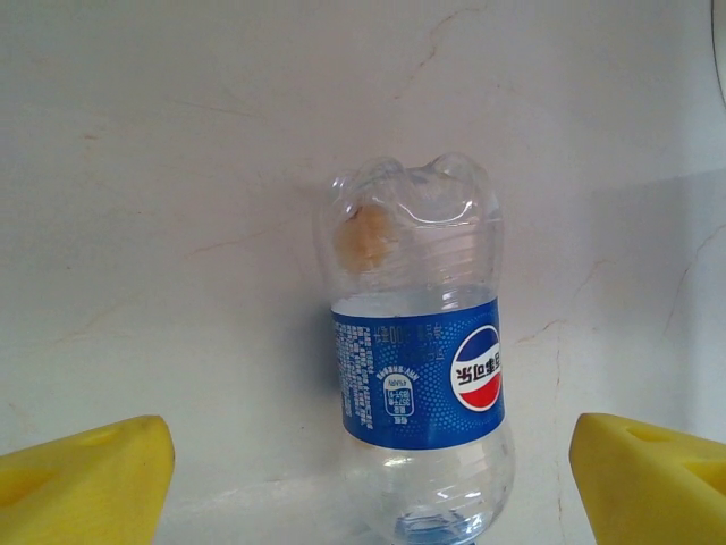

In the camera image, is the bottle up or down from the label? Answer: up
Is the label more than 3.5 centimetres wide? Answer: yes
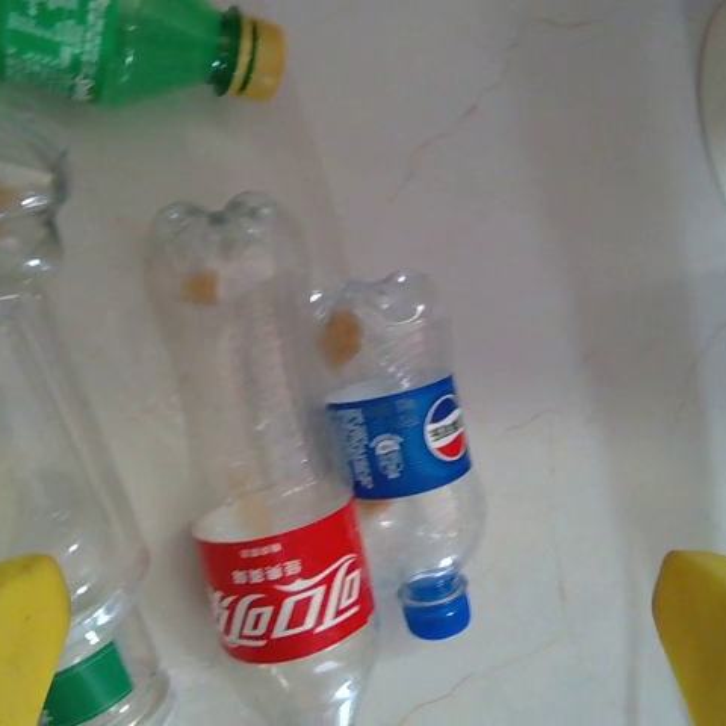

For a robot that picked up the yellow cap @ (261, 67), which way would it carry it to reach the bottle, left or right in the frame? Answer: right
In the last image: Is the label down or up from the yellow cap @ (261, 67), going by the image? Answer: down
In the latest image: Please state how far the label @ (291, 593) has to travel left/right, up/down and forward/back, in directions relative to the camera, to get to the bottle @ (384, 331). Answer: right by 3.4 centimetres; up by 9.2 centimetres; forward by 3.6 centimetres
